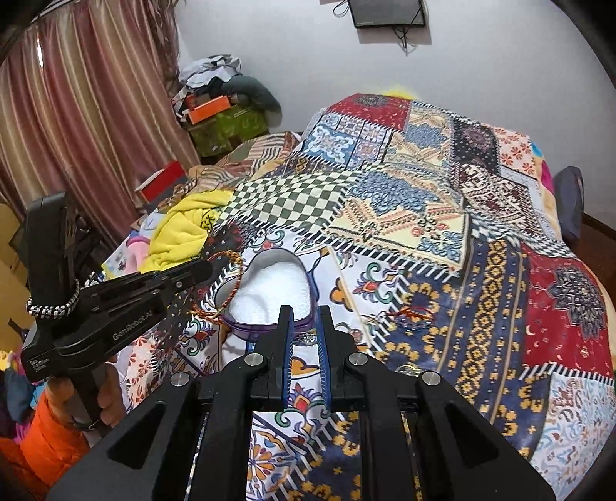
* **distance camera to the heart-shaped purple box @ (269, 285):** 9 inches
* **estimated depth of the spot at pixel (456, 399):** 2 inches
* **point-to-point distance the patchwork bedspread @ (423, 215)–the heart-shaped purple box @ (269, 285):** 8 inches
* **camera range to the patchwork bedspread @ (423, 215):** 10 inches
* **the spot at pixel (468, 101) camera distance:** 33 inches
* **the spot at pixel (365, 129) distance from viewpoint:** 22 inches
